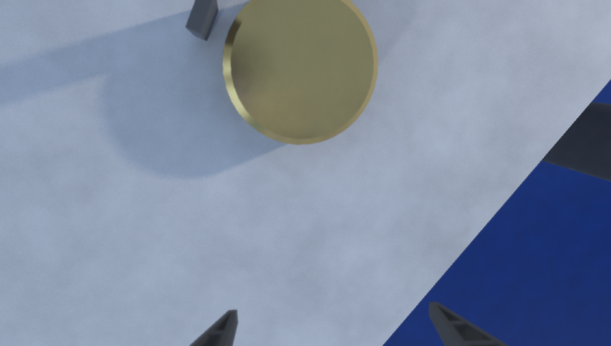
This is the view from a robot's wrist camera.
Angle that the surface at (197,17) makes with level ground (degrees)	0 degrees
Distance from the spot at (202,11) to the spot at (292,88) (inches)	2.3 inches
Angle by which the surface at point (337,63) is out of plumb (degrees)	90 degrees
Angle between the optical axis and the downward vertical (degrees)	18 degrees
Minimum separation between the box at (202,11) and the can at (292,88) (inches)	0.4 inches
